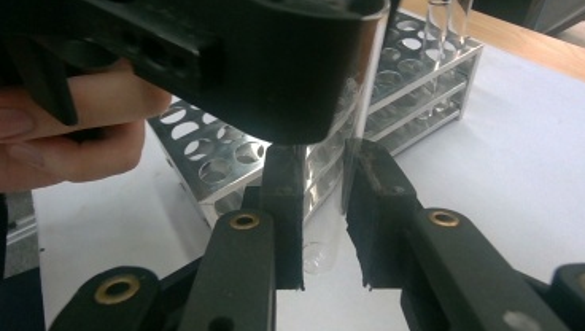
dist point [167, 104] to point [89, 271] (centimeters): 18.4
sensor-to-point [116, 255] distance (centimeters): 26.1
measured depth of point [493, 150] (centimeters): 28.7
